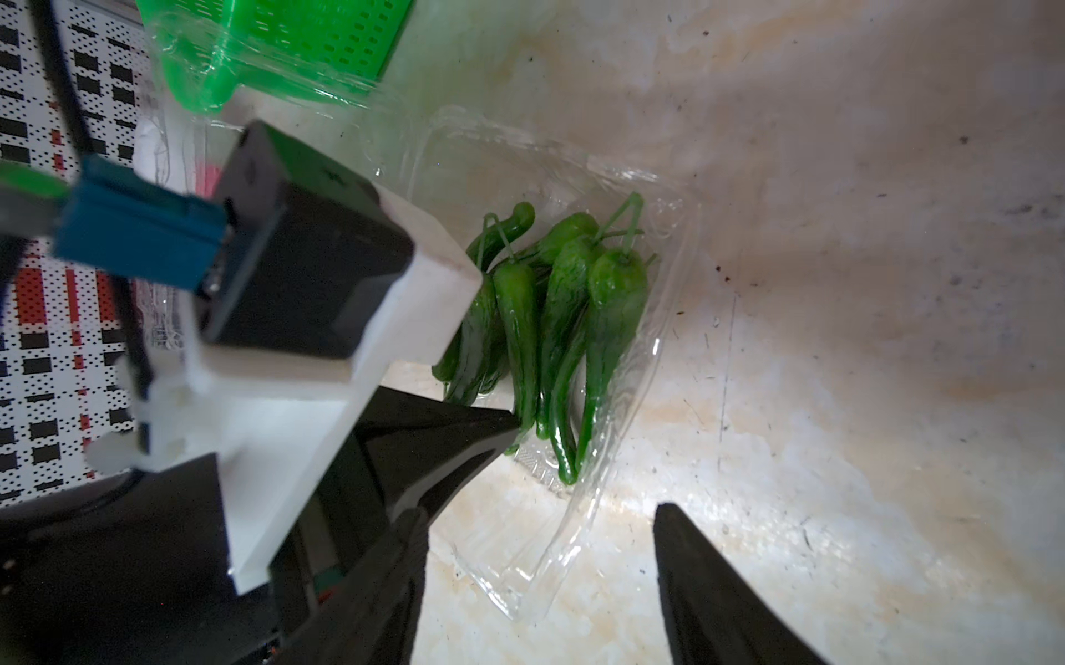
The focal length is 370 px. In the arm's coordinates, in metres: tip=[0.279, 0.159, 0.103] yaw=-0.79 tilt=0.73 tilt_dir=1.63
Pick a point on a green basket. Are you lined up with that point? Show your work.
Green basket: pixel (268, 45)
Where the gripper would land if it went straight down: (651, 441)
Offset right in the picture ≈ -0.183 m
Offset up in the picture ≈ 0.193 m
Picture right, in the arm's axes = (cos(yaw), sin(yaw)) = (cos(-0.79), sin(-0.79)) = (0.704, -0.710)
Picture up, in the arm's axes = (-sin(yaw), cos(yaw)) = (0.710, 0.704)
Move = offset right × picture right + offset up × picture up = -0.183 × (0.704, -0.710) + 0.193 × (0.710, 0.704) = (0.008, 0.266) m
Target = tip + move = (0.279, 0.159) + (0.008, 0.266) = (0.287, 0.425) m
Distance to move = √(0.008² + 0.266²) = 0.266 m
Lined up (within 0.02 m)? 0.266 ≥ 0.02, so no
